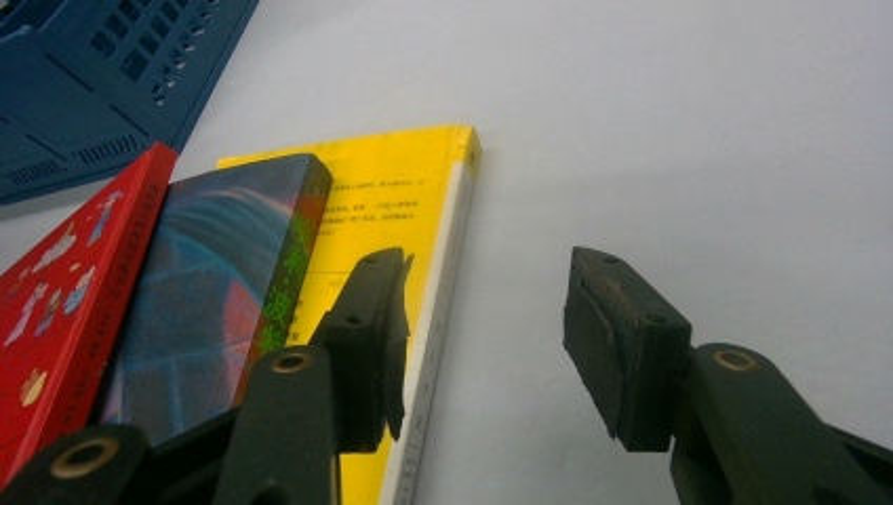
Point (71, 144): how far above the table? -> 1.2 inches
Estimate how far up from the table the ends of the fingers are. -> 1.8 inches
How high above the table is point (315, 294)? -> 0.7 inches
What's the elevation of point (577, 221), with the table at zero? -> 0.0 inches
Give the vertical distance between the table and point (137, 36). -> 2.1 inches
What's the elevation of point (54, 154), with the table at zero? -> 1.1 inches
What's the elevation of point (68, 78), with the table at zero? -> 2.6 inches
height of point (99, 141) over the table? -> 1.1 inches
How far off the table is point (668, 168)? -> 0.0 inches
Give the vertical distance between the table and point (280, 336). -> 0.8 inches
